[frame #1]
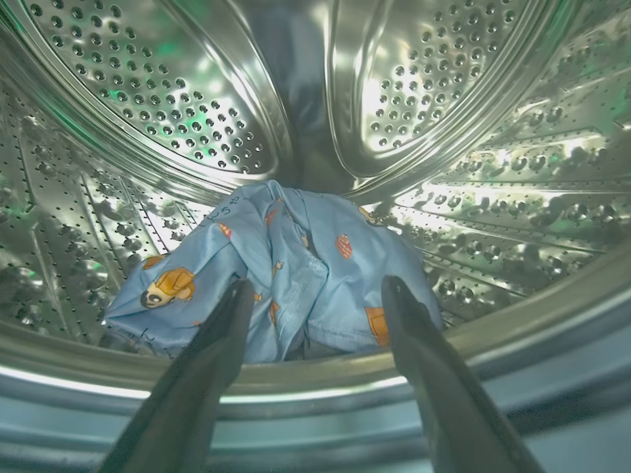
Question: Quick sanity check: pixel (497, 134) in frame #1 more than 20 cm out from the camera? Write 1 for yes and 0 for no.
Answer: 1

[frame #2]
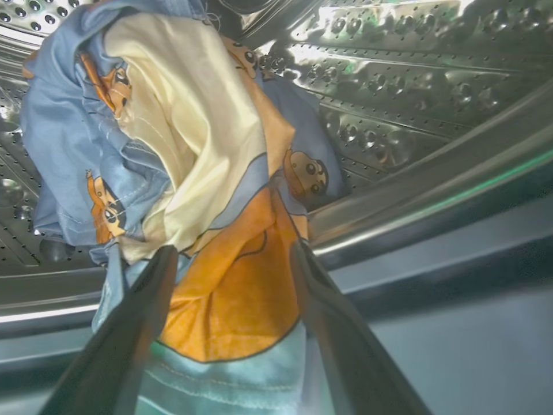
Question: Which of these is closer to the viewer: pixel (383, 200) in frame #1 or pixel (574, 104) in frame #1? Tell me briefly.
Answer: Pixel (574, 104) in frame #1, by the look of it.

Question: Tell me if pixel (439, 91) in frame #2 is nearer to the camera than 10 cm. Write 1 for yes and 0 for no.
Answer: 0

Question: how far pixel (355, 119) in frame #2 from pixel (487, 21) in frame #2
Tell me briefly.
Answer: Somewhere around 10.1 cm.

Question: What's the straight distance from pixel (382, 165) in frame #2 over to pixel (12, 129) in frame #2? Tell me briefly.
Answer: Best guess: 33.0 cm.

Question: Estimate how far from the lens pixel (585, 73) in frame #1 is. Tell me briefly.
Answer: Somewhere near 23.7 cm.

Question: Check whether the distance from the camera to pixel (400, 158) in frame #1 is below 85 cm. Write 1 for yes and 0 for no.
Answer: 1

